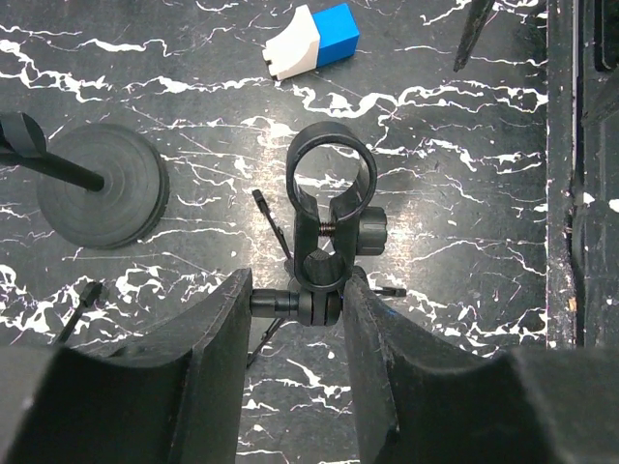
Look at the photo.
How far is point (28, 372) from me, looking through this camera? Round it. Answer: About 3 centimetres from the camera.
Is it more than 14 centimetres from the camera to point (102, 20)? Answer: Yes
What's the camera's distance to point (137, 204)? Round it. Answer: Looks like 33 centimetres.
